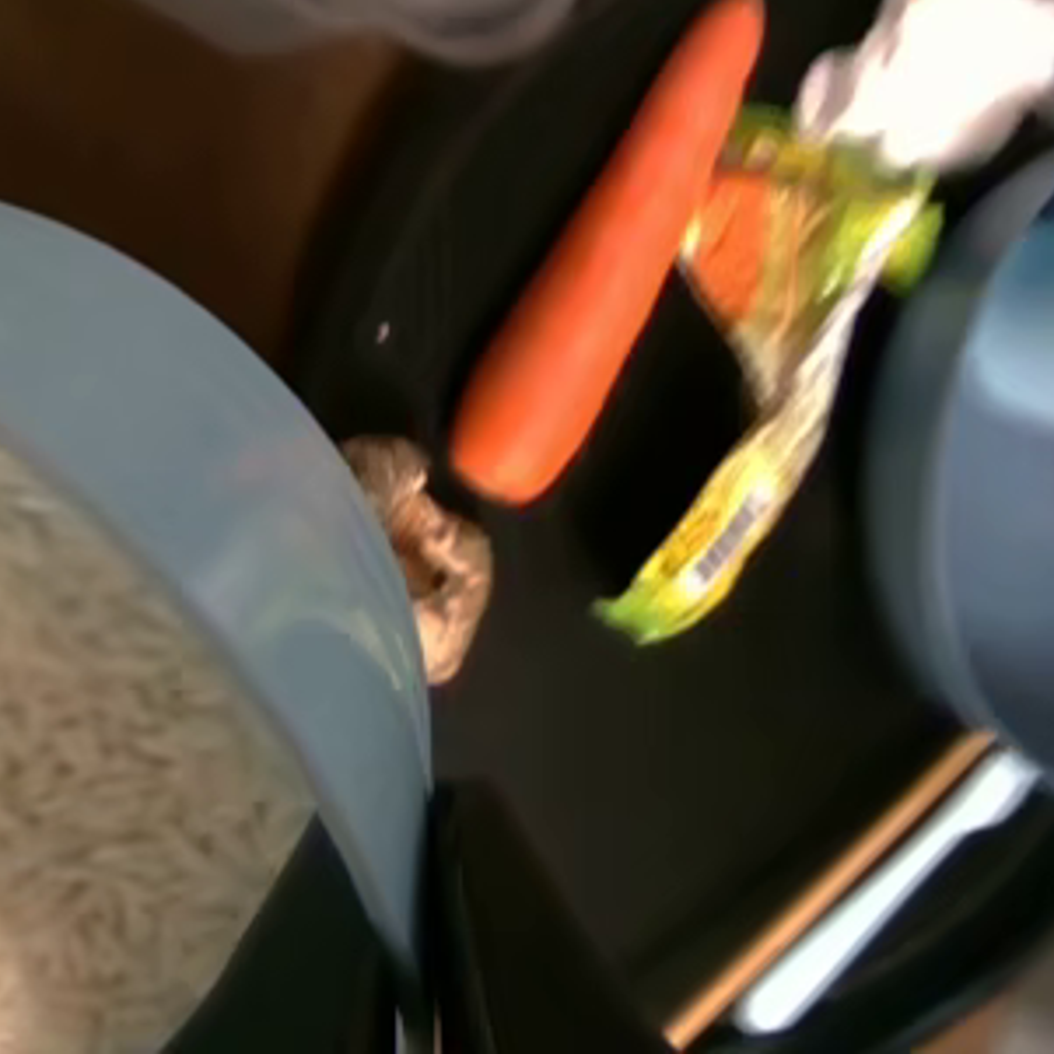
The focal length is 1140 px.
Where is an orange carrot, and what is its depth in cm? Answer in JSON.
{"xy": [551, 365], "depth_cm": 25.9}
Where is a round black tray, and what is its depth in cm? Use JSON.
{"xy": [698, 758], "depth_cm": 32.9}
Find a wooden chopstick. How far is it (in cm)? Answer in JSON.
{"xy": [947, 775], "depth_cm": 36.4}
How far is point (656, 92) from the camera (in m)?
0.276
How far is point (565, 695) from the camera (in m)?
0.306
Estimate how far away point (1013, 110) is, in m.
0.309
